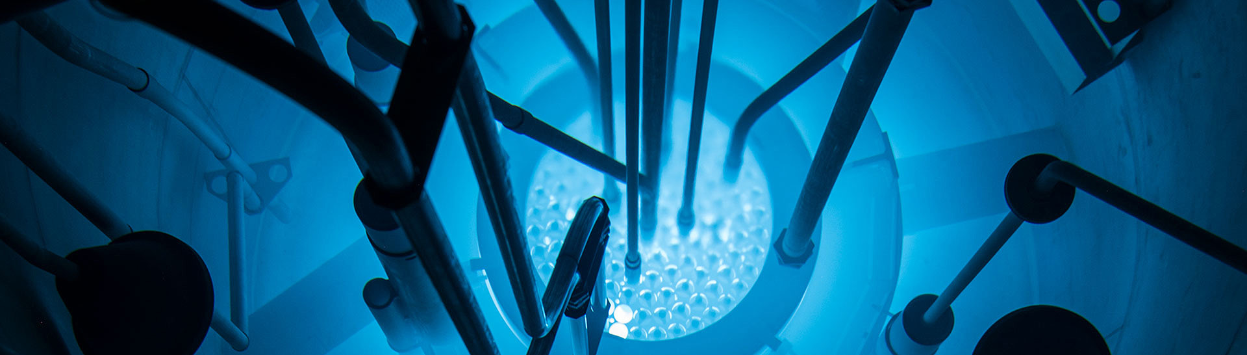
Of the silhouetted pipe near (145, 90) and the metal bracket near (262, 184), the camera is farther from the metal bracket.
